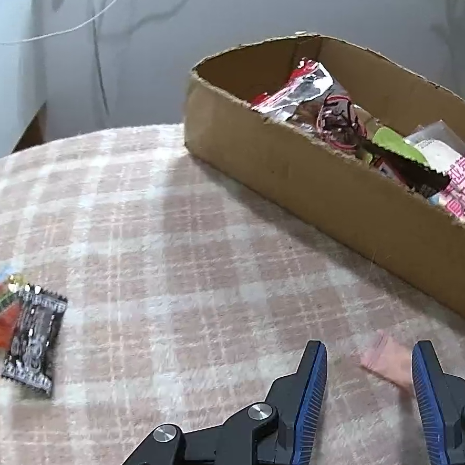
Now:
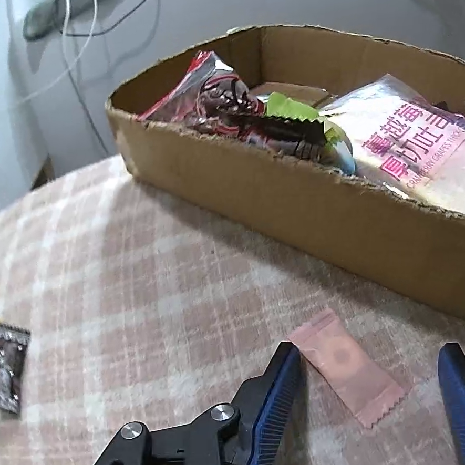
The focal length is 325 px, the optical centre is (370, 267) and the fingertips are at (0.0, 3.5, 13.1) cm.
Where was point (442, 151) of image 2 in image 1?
out of view
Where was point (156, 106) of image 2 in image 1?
[273, 102]
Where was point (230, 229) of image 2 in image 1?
[303, 228]
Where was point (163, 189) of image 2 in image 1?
[227, 174]
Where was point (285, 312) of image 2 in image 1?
[360, 309]
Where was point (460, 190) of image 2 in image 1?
out of view
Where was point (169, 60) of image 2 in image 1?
[249, 47]
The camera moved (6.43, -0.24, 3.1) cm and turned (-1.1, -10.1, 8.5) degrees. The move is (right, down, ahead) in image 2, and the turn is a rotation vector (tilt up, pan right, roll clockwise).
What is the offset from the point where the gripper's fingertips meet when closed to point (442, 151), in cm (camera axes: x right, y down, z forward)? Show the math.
In image 1: out of view, so can't triangulate
Depth by eye ≈ 14.5 cm
Right of the camera ≈ 3.5 cm
Down from the camera ≈ -5.5 cm
From the fingertips = (right, down, depth) − fingertips = (3.5, -5.5, 14.5) − (0.0, 3.5, 13.1) = (3.5, -9.0, 1.4) cm
Between the fingers? no
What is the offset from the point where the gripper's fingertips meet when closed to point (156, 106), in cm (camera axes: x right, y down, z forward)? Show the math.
In image 1: (273, 102)
Lens distortion: too large to triangulate
Depth by eye ≈ 11.1 cm
Right of the camera ≈ -9.8 cm
Down from the camera ≈ -7.4 cm
From the fingertips = (right, down, depth) − fingertips = (-9.8, -7.4, 11.1) − (0.0, 3.5, 13.1) = (-9.8, -10.9, -2.0) cm
Between the fingers? no
